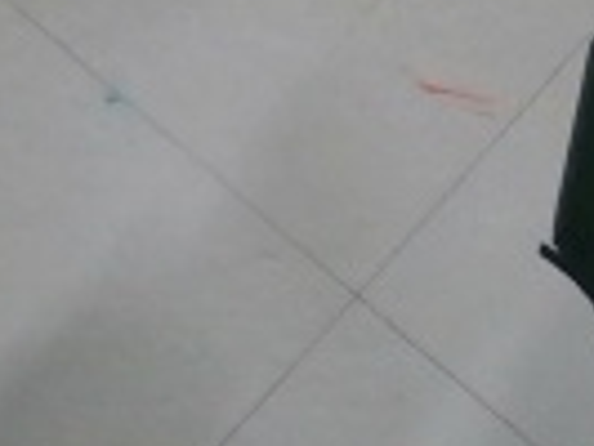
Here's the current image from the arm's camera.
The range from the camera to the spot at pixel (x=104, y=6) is 16.3 cm.
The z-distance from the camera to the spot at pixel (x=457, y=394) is 14.4 cm.
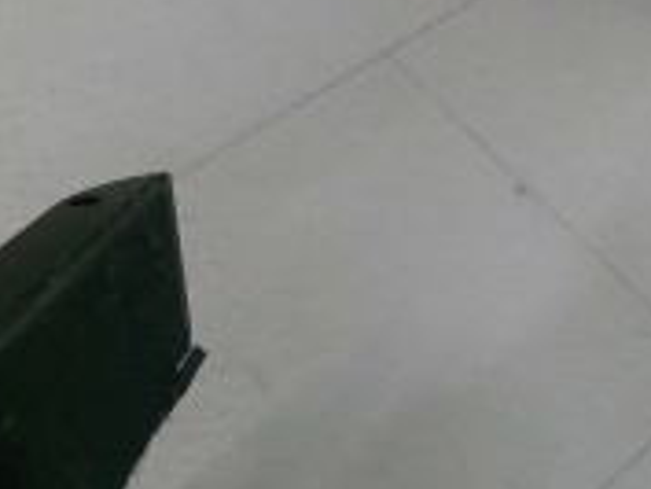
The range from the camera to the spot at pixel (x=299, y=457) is 12.7 cm.
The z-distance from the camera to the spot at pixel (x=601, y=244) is 14.2 cm.
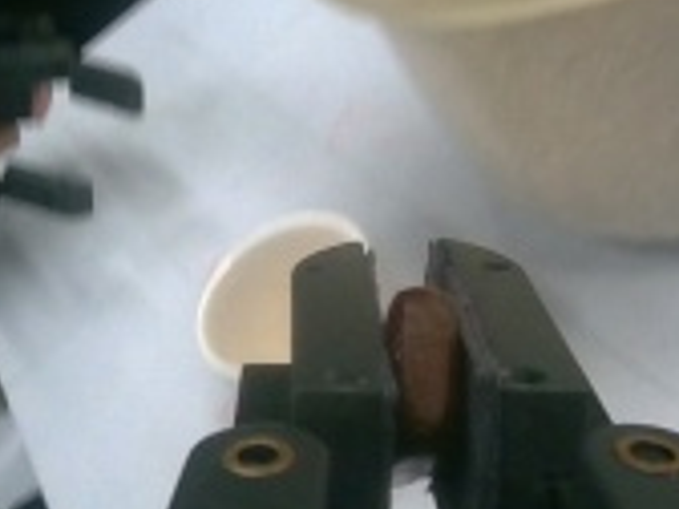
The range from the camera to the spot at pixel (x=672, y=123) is 23.9 cm.
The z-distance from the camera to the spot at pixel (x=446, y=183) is 37.7 cm.
